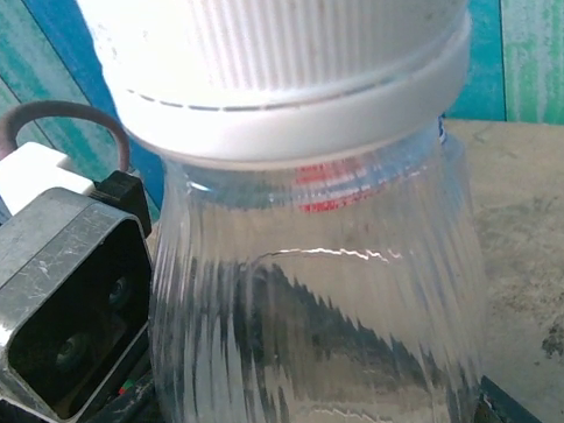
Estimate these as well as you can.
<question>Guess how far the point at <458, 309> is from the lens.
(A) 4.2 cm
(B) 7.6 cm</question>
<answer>B</answer>
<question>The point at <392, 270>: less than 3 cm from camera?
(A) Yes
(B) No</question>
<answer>B</answer>
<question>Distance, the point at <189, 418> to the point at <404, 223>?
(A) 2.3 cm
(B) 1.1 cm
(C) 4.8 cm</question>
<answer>C</answer>
